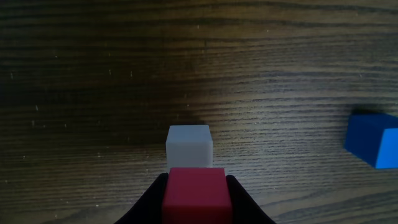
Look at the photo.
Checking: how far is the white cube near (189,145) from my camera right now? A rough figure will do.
The estimated depth of the white cube near (189,145) from the camera is 0.11 m.

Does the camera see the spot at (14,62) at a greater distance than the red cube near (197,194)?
yes

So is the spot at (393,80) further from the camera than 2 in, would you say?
yes

